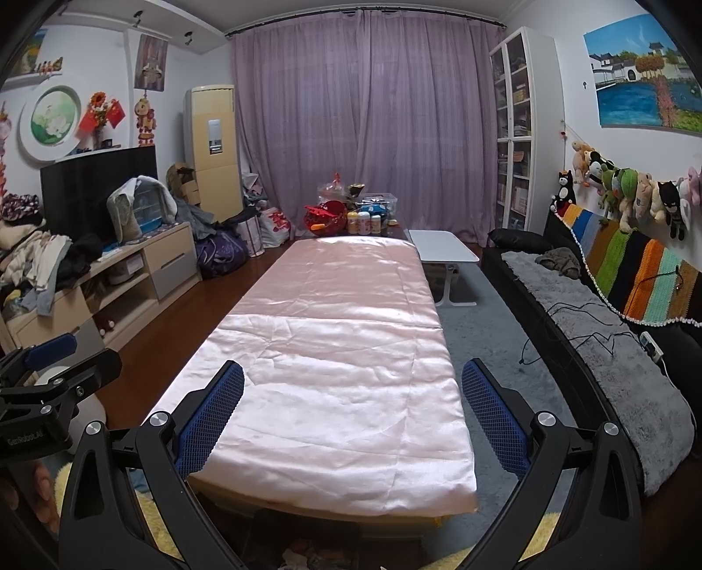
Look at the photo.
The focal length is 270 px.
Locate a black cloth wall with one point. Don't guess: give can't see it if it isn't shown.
can't see it
